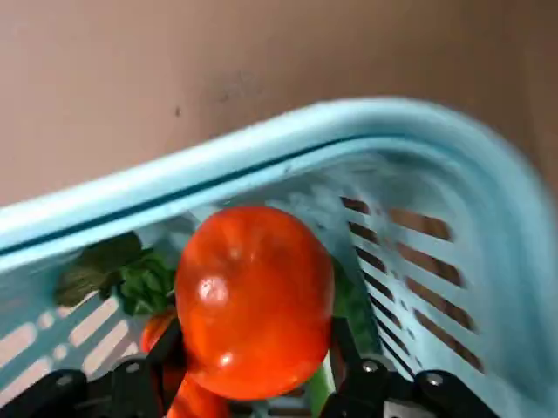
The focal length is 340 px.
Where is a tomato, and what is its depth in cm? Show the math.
Pixel: (255, 285)
Endpoints: (254, 206), (254, 398)
Apparent span = 398 - 206 = 192 px
Physical span ≈ 7.9 cm
Distance = focal length × physical span / apparent span = 340 × 7.9 / 192 = 14.0 cm
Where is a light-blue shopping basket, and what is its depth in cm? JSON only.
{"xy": [431, 211], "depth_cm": 11.1}
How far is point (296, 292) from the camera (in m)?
0.131
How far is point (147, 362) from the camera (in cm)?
10.8
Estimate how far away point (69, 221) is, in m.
0.074
